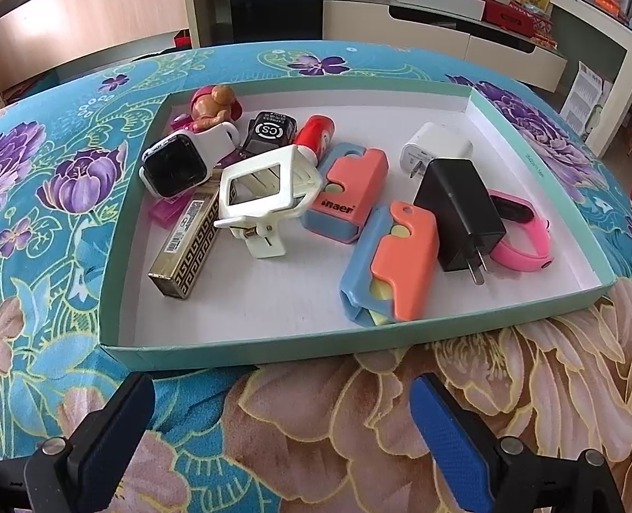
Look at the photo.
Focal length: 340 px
measured distance the shallow teal tray located at (226, 354) to the white charger located at (436, 148)	18.0 cm
measured distance the black charger located at (458, 213) to the white smartwatch located at (177, 167)	15.2 cm
measured distance pixel (162, 25) to the gold-black box located at (186, 249)	144.1 cm
measured distance pixel (557, 231) to pixel (415, 224)	13.3 cm
measured distance pixel (160, 269) to pixel (73, 275)	7.6 cm
measured distance pixel (173, 216) to pixel (409, 19)	138.2 cm
the white charger located at (436, 148) or the gold-black box located at (186, 249) in front	the gold-black box
the shallow teal tray located at (226, 354) depth from viewpoint	12.7 cm
